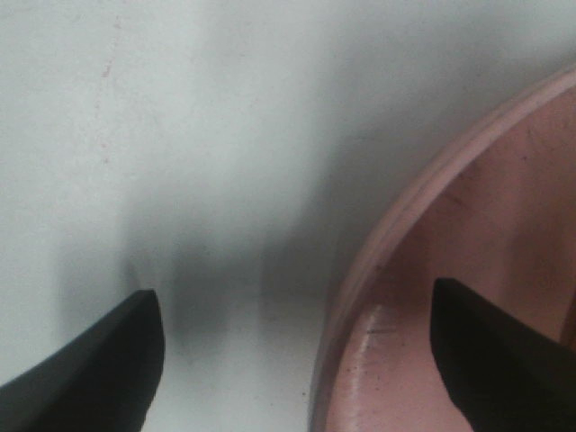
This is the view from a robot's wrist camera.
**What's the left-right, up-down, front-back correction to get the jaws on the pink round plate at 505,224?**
Right: 5.8 cm / up: 2.3 cm / forward: 0.8 cm

